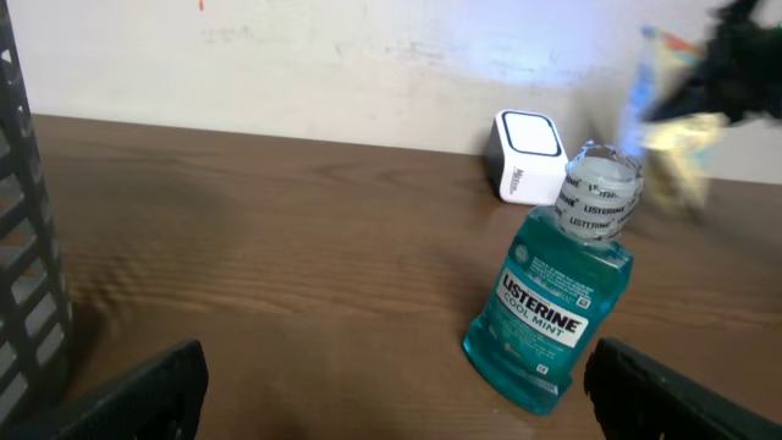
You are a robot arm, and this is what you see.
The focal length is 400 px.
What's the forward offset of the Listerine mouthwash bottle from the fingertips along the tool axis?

~4.4 inches

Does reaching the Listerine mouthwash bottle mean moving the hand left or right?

Right

